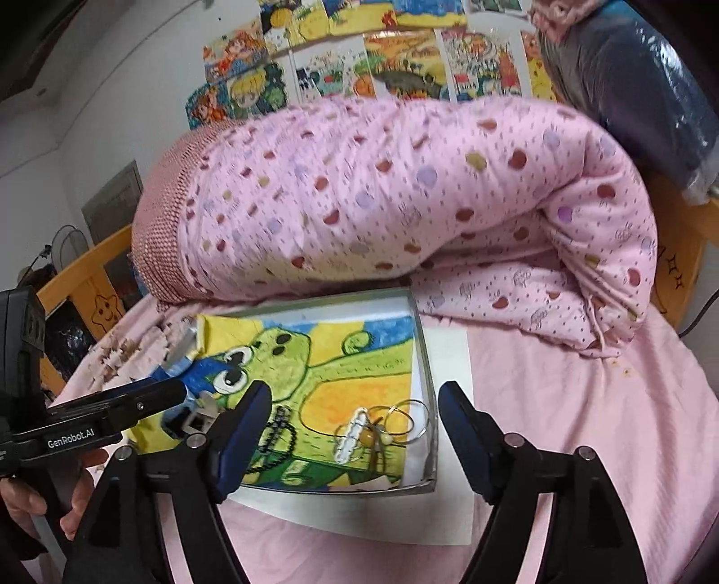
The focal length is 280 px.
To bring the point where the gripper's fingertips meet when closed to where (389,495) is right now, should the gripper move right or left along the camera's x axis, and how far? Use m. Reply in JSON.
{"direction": "right", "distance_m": 0.026}

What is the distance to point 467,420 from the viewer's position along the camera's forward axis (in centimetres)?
8.6

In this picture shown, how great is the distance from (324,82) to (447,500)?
1.140 metres

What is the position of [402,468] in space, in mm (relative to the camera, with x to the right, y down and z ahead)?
(40, 130, 203)

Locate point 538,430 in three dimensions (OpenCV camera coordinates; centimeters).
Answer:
(16.3, 10.5, 19.0)

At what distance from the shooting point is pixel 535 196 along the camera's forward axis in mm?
207

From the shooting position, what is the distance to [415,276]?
0.371 meters

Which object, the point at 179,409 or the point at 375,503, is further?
the point at 179,409

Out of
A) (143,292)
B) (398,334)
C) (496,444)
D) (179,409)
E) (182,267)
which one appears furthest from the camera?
(143,292)

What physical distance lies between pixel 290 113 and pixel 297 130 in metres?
0.093

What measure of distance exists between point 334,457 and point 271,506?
0.076m

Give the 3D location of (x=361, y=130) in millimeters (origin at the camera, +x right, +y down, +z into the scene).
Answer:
(8, -236, 300)

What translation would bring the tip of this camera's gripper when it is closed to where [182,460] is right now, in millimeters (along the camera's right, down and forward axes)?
(-51, 6, -69)

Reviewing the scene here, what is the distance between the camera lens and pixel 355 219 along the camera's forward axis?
26.6 centimetres

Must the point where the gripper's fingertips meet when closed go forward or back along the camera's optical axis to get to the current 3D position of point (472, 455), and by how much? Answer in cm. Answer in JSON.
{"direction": "back", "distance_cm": 5.2}

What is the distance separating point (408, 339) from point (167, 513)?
0.346 m

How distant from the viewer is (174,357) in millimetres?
350

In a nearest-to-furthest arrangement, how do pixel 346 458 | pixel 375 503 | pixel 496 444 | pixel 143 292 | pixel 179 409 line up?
pixel 496 444, pixel 375 503, pixel 346 458, pixel 179 409, pixel 143 292

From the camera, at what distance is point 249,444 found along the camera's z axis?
8.3 cm

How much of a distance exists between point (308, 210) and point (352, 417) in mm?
224

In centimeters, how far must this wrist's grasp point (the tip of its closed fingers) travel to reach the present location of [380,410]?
14.2

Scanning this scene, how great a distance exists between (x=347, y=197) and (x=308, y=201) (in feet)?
0.170

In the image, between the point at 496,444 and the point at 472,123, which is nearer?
the point at 496,444

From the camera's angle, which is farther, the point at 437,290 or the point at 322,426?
the point at 437,290

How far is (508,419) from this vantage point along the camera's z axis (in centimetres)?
21.2

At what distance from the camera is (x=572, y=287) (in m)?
0.253

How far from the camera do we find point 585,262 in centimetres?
21.1
